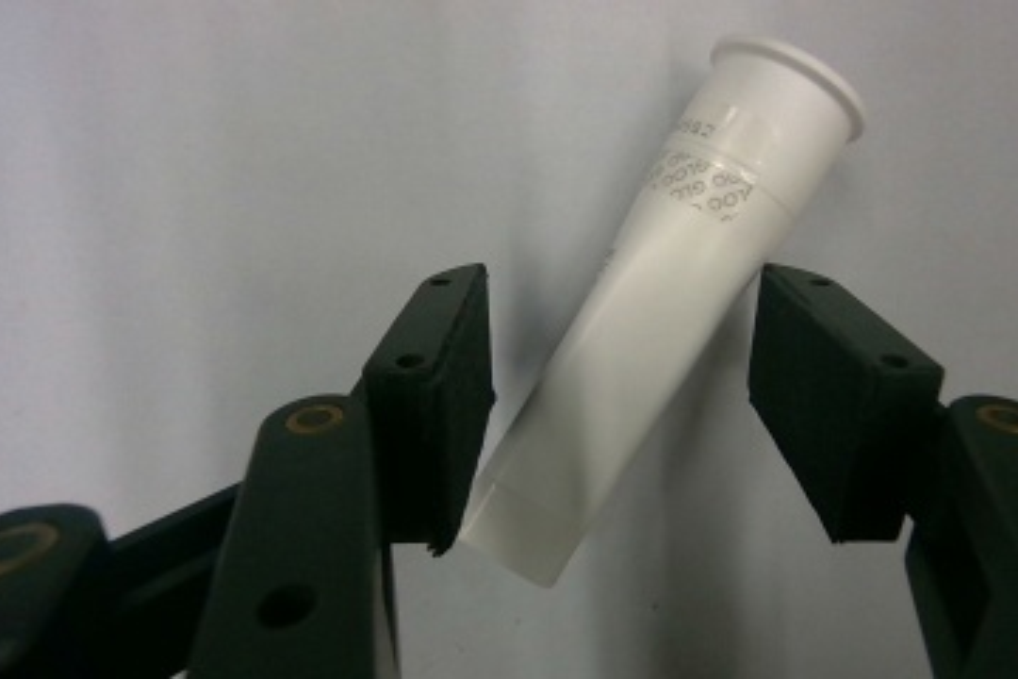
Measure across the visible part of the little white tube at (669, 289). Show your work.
True size ≈ 8.9 cm
Endpoints: (508, 563), (808, 54)
Size in the image = sqrt((808 - 508)^2 + (563 - 54)^2) = 591 px
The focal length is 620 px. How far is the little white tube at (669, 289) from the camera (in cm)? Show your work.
Depth = focal length * true size / size in the image = 620 * 8.9 / 591 = 9.3 cm
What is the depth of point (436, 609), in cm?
12.2
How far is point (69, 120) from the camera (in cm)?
11.3
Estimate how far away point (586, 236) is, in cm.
11.3
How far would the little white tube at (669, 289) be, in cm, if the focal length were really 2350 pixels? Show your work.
Depth = focal length * true size / size in the image = 2350 * 8.9 / 591 = 35.4 cm
